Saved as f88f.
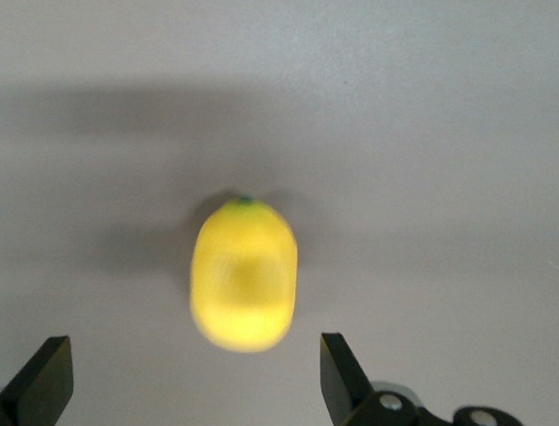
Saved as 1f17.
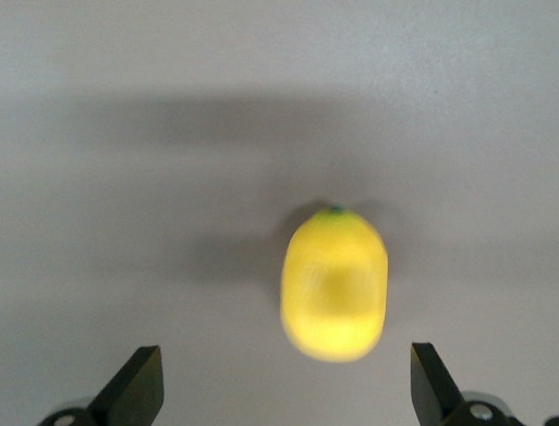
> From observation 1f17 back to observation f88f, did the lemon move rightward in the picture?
No
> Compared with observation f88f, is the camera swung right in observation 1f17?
No
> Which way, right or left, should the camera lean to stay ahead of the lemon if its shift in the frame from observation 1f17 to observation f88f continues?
Left
